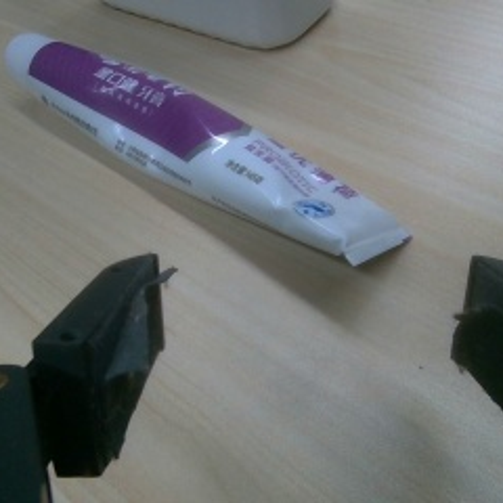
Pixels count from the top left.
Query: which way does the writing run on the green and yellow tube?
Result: the tube is purple and white, and its writing runs along its length
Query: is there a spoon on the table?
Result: no, no spoon in view
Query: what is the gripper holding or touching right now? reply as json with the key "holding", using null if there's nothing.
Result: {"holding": null}
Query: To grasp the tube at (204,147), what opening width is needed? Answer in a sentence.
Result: The real-world width of the tube at (204,147) is close to 32 millimetres.
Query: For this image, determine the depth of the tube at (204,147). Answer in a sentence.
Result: Measured from the camera, the tube at (204,147) is 159 millimetres away.
